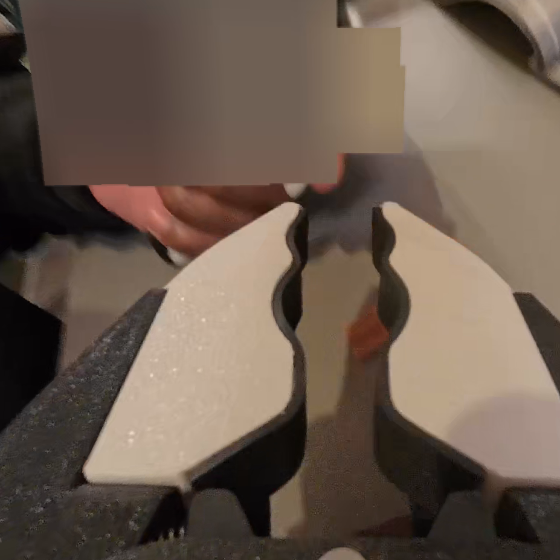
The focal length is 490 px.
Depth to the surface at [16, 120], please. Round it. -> about 34cm
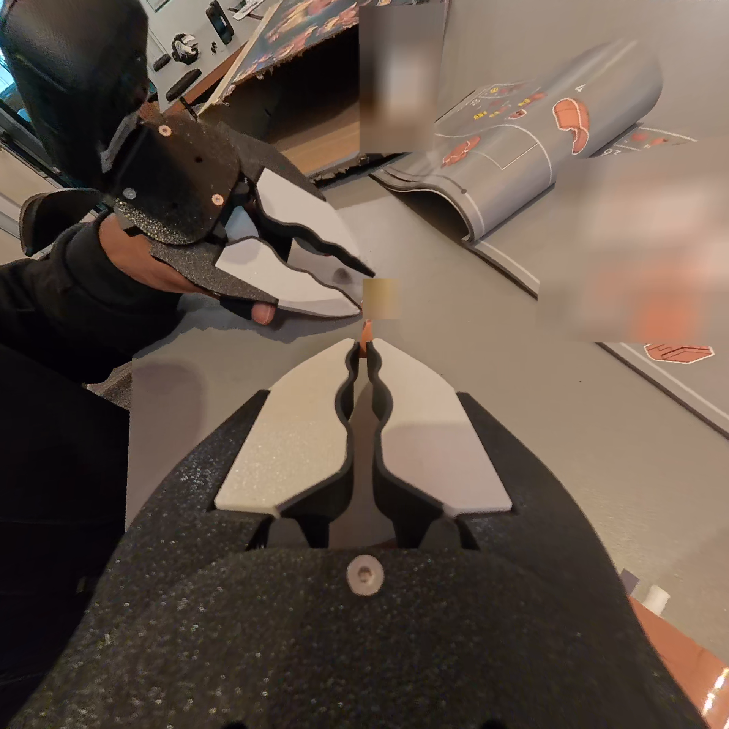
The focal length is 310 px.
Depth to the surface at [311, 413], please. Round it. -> about 9cm
